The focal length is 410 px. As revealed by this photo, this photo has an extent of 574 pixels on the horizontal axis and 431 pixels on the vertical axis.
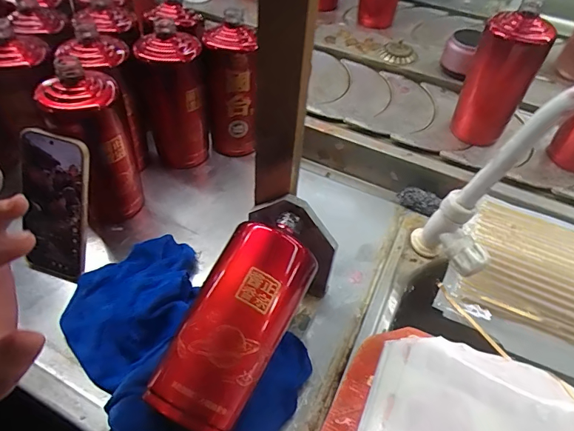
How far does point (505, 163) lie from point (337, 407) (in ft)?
0.929

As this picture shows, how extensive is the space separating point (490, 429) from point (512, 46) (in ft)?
1.469

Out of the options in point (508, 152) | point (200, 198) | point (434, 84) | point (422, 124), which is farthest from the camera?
point (434, 84)

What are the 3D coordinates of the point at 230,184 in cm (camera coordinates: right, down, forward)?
(-8.0, -4.5, 58.5)

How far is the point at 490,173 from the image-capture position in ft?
1.354

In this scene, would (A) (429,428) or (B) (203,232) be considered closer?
(A) (429,428)

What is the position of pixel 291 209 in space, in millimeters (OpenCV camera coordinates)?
(5, -6, 405)

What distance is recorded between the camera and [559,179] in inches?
23.15

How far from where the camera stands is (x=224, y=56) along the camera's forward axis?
0.515 metres

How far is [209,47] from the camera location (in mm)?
518

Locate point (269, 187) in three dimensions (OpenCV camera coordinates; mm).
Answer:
(-17, -28, 410)

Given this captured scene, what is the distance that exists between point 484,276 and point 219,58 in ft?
1.407

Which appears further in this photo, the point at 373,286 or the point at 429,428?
the point at 373,286

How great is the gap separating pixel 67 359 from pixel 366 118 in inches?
20.72

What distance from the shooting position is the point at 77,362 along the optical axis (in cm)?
40.2

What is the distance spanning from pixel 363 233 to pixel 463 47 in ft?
1.269

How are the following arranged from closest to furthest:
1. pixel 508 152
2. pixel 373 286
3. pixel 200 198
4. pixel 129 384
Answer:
pixel 129 384
pixel 508 152
pixel 373 286
pixel 200 198

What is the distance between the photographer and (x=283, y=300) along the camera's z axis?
1.143ft

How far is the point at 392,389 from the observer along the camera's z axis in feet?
1.309

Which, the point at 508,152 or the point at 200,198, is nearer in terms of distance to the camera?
the point at 508,152

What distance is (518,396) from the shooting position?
404 millimetres

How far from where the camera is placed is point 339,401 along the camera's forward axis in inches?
15.63

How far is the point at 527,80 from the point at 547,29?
0.206ft
